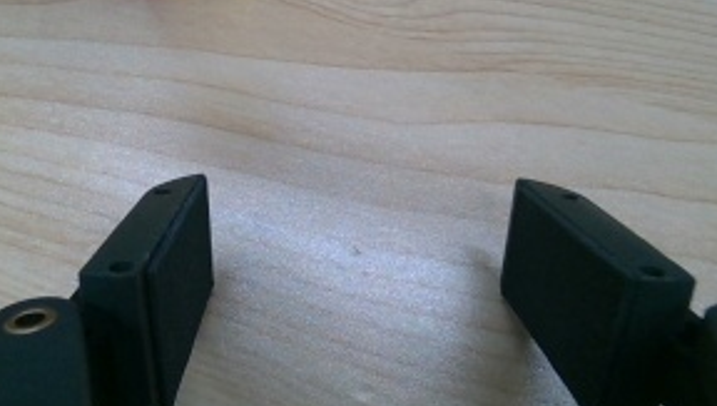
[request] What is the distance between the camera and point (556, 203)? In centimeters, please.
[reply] About 8.6 cm
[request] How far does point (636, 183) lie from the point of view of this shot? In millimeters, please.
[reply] About 127 mm
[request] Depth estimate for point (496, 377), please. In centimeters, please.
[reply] About 10.3 cm
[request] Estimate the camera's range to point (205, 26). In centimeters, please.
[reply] About 14.0 cm
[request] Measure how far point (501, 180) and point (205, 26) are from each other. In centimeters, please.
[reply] About 8.5 cm
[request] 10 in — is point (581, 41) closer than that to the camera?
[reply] Yes
